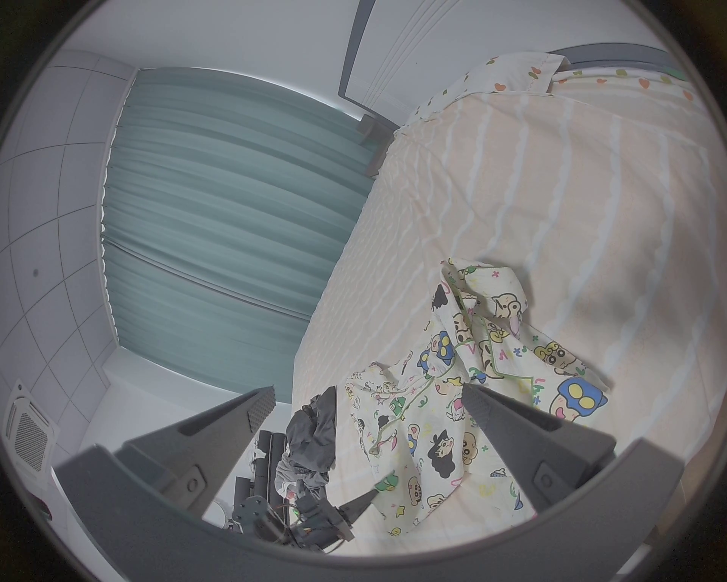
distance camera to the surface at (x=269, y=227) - 1.431 meters.
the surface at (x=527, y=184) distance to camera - 0.217 meters.
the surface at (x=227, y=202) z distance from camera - 1.256 meters.
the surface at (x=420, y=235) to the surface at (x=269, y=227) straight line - 1.364 meters.
